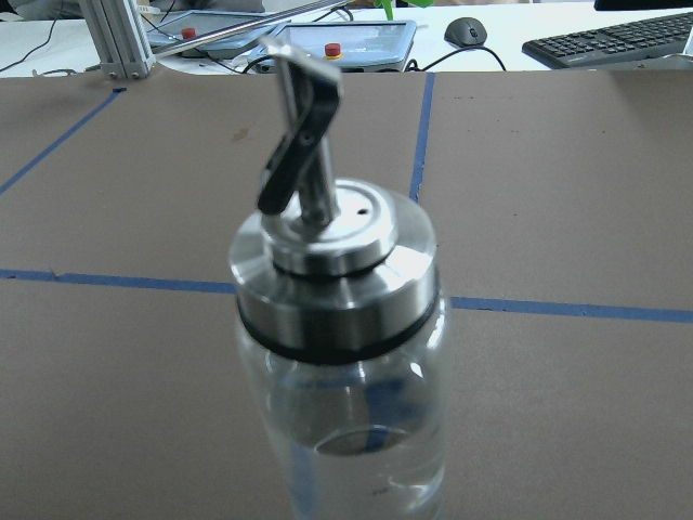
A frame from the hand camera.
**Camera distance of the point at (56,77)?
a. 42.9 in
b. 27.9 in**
b. 27.9 in

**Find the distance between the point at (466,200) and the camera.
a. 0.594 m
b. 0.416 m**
b. 0.416 m

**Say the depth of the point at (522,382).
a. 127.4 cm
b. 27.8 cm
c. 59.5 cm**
b. 27.8 cm

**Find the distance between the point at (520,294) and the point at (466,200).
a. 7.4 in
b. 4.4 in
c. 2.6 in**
b. 4.4 in

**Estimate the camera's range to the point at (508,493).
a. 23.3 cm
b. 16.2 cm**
a. 23.3 cm

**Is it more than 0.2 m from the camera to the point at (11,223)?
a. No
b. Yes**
b. Yes

